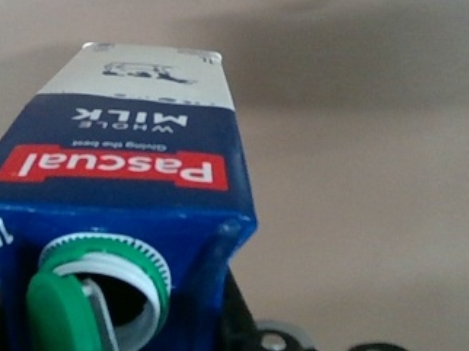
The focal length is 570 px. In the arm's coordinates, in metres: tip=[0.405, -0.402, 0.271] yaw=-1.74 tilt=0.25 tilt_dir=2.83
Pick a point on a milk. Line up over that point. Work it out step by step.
Milk: pixel (118, 206)
Spot straight below the gripper: (116, 308)
Gap right in the picture ≈ 0.006 m
Gap up in the picture ≈ 0.051 m
Picture right, in the arm's axes = (cos(yaw), sin(yaw)) = (cos(-1.74), sin(-1.74)) = (-0.168, -0.986)
Picture up, in the arm's axes = (-sin(yaw), cos(yaw)) = (0.986, -0.168)
Move = gap right · picture right + gap up · picture up = 0.006 · (-0.168, -0.986) + 0.051 · (0.986, -0.168) = (0.049, -0.014) m
Goal = tip + move = (0.405, -0.402) + (0.049, -0.014) = (0.454, -0.416) m
Length of the move = √(0.049² + (-0.014)²) = 0.051 m
Lined up already (within 0.02 m)? 0.051 ≥ 0.02, so no
